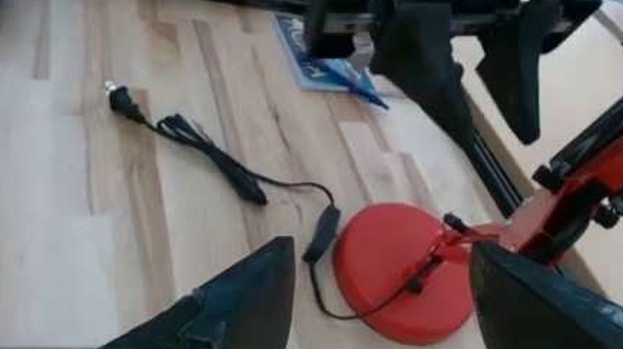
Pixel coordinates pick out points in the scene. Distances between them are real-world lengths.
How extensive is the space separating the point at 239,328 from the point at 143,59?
532 millimetres

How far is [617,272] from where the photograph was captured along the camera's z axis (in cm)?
58.0

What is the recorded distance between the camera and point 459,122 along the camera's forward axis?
24.3 cm

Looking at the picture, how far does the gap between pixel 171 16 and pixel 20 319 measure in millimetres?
419

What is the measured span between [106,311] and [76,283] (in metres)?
0.03

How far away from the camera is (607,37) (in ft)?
4.15

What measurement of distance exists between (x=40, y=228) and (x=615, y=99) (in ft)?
3.62

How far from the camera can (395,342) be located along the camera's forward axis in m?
0.41

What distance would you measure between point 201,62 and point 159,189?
0.672 ft

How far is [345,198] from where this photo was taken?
1.670ft

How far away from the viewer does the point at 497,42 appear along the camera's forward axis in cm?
28.0

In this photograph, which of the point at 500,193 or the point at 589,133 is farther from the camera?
the point at 500,193

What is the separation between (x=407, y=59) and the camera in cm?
25.5

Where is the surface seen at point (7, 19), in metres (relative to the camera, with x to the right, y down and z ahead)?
(-0.320, -0.164, 0.512)

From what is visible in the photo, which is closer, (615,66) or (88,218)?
(88,218)

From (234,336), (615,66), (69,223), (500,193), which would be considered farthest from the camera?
(615,66)

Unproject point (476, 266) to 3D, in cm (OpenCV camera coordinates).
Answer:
(3.7, 2.1, 10.1)

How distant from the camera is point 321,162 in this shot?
534 mm

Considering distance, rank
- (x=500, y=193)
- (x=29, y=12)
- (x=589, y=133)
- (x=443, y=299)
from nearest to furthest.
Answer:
(x=589, y=133) < (x=443, y=299) < (x=29, y=12) < (x=500, y=193)

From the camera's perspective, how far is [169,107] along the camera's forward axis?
508mm

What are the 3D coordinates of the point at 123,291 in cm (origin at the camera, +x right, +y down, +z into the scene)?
(-14.4, 9.0, 36.5)

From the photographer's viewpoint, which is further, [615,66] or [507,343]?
[615,66]

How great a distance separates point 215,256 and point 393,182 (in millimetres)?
240
